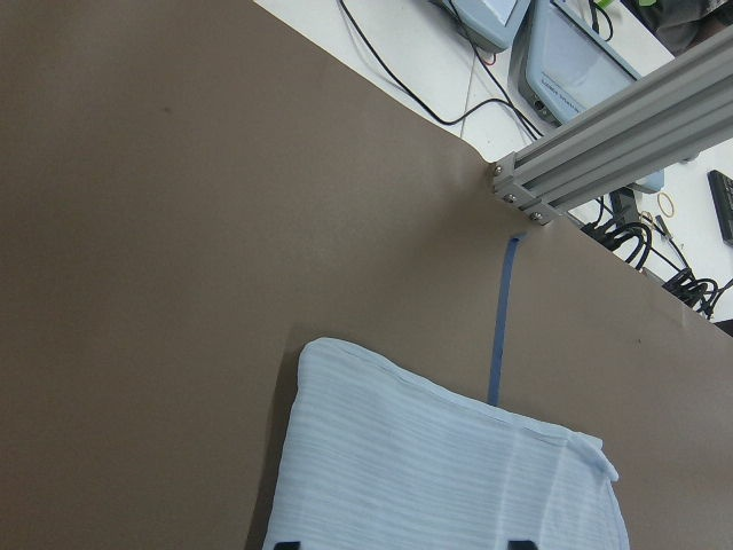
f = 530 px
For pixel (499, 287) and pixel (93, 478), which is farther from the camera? Pixel (499, 287).
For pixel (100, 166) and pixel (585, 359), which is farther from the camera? Pixel (585, 359).
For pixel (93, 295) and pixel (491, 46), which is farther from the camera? Pixel (491, 46).
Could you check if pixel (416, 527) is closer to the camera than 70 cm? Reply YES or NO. YES.
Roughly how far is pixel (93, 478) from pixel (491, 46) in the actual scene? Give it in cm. 65.6 cm.
